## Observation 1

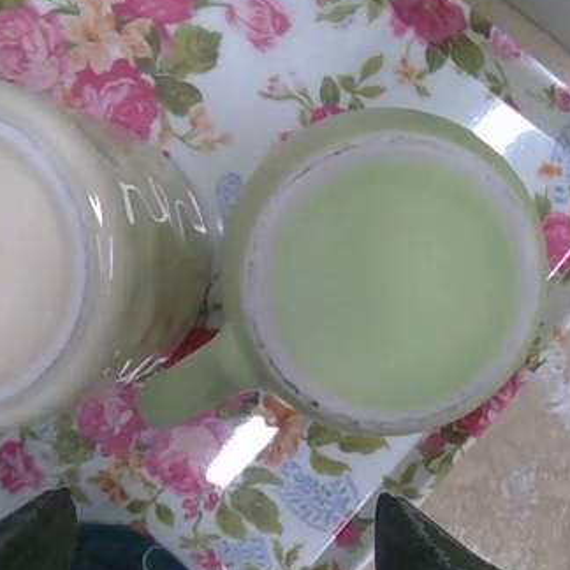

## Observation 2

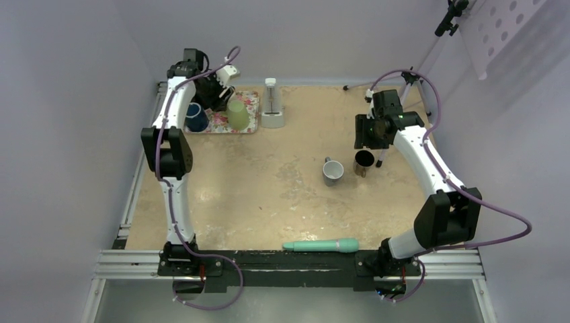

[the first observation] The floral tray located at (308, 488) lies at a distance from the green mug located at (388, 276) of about 13.0 centimeters.
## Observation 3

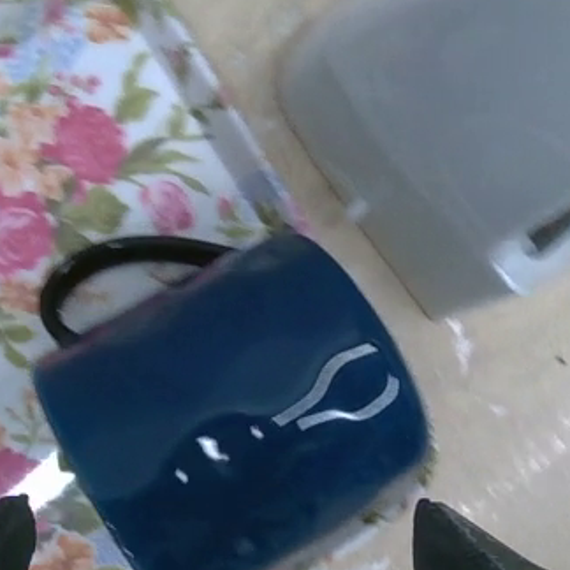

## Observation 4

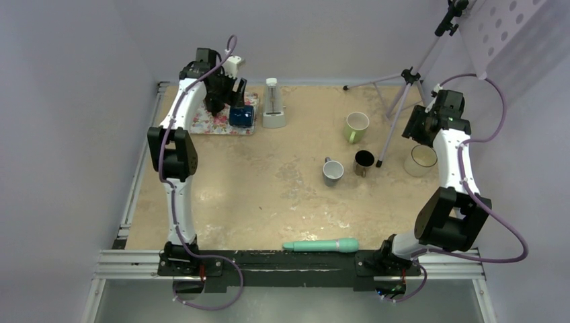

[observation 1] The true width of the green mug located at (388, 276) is 6.3 centimeters.
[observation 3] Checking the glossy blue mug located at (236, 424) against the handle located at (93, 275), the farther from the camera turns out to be the handle.
